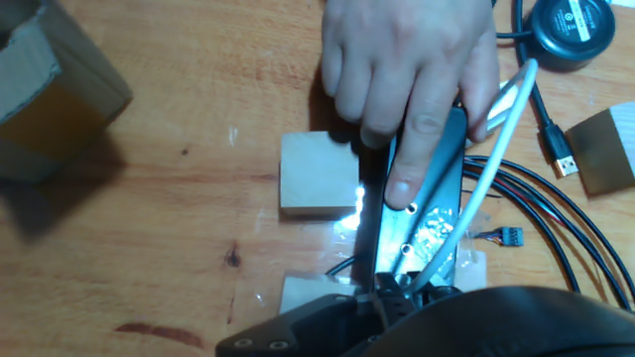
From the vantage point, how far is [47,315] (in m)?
0.310

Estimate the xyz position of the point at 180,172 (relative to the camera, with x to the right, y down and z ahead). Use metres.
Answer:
(-0.105, -0.006, 0.328)

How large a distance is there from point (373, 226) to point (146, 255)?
0.162m

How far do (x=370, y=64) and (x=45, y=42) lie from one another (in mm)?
155

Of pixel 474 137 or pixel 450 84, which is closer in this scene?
pixel 450 84

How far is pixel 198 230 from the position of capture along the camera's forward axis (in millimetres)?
320

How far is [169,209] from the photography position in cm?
32.3

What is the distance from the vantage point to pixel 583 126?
0.307m

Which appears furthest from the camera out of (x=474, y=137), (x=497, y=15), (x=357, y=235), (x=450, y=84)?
(x=497, y=15)

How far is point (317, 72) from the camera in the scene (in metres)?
0.342

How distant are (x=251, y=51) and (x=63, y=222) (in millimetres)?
185

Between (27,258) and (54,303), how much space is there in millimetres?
38

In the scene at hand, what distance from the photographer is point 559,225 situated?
1.043ft

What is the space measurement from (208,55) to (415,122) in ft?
0.627

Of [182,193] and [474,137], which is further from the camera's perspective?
[182,193]

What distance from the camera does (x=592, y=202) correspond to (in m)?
0.320

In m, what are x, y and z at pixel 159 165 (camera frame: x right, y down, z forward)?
(-0.120, -0.011, 0.329)

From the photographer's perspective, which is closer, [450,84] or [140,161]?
[450,84]

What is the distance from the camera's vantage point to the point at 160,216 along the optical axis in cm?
32.2

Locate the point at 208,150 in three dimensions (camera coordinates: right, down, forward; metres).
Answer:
(-0.085, -0.022, 0.331)

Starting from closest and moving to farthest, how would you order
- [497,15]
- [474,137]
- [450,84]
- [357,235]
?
1. [450,84]
2. [474,137]
3. [357,235]
4. [497,15]

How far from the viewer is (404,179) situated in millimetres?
236

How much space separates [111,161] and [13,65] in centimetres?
12.4
